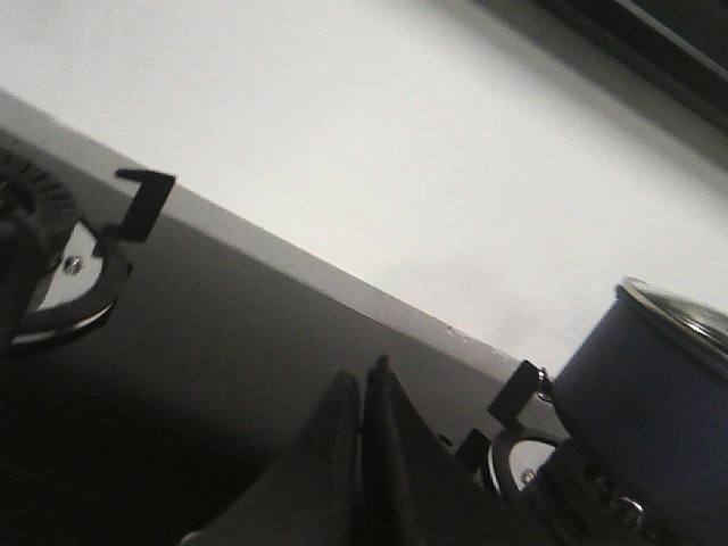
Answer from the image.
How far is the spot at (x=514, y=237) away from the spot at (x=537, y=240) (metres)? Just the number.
0.025
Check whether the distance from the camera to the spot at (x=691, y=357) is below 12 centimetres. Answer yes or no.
no
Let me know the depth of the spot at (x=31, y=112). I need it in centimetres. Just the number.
50.4
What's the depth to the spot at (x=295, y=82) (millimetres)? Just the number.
514
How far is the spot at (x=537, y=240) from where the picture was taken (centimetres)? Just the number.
58.0
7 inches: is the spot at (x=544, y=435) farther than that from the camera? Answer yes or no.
yes
